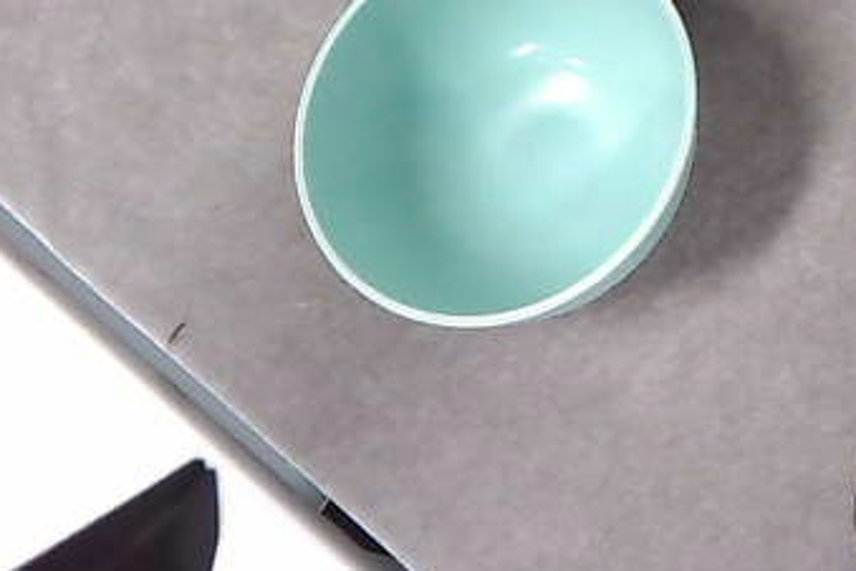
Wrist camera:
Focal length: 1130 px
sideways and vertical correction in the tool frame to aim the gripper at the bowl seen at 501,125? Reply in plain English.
Shift 0.5 in to the left and 1.3 in down.
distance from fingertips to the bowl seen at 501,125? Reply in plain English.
10.0 in, roughly.
